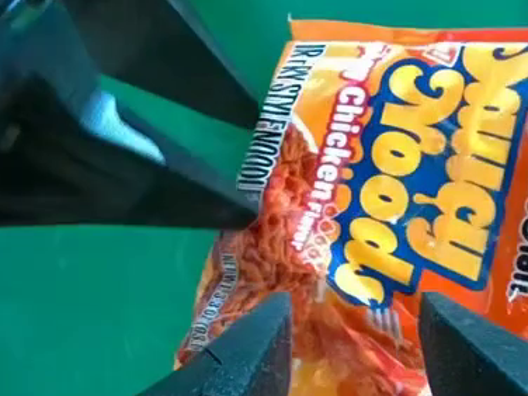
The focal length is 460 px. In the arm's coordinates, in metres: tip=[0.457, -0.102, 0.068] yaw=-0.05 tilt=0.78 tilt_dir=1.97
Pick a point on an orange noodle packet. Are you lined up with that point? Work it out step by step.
Orange noodle packet: at (440, 229)
Spot straight below the gripper: (380, 325)
Error right in the picture ≈ 0.018 m
Error up in the picture ≈ 0.023 m
Picture right, in the arm's axes = (cos(yaw), sin(yaw)) = (cos(-0.05), sin(-0.05)) = (0.999, -0.050)
Picture up, in the arm's axes = (-sin(yaw), cos(yaw)) = (0.050, 0.999)
Move = error right × picture right + error up × picture up = 0.018 × (0.999, -0.050) + 0.023 × (0.050, 0.999) = (0.019, 0.022) m
Goal = tip + move = (0.457, -0.102) + (0.019, 0.022) = (0.476, -0.080) m
Distance to move = √(0.019² + 0.022²) = 0.029 m
Lined up (within 0.02 m)? 0.029 ≥ 0.02, so no
